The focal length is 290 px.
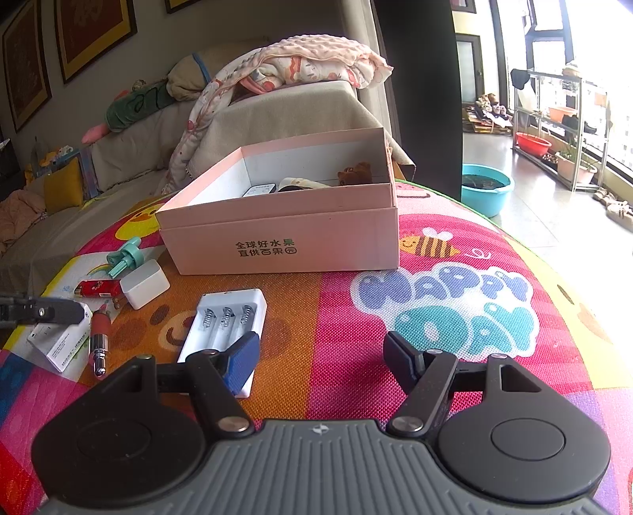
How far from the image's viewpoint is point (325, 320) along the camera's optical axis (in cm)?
19.0

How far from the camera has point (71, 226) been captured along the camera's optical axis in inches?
31.59

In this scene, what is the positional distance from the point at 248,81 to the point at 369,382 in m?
0.525

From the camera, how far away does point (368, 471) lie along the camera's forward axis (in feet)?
0.144

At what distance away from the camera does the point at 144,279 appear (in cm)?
23.0

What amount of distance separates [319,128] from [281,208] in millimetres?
314

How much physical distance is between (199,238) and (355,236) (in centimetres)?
12.6

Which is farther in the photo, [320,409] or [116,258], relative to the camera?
[116,258]

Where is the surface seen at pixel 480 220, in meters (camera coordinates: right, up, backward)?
(0.170, 0.050, -0.280)

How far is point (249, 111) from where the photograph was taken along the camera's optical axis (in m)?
0.447

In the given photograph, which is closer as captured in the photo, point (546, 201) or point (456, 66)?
point (456, 66)

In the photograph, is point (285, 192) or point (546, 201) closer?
point (285, 192)

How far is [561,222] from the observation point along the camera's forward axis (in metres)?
1.141

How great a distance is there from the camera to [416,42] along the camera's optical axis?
0.703m

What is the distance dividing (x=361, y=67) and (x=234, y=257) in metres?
0.501

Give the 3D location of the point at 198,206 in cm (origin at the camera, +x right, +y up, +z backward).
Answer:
(-9.4, 4.8, -21.2)

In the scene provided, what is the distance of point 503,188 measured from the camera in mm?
1104
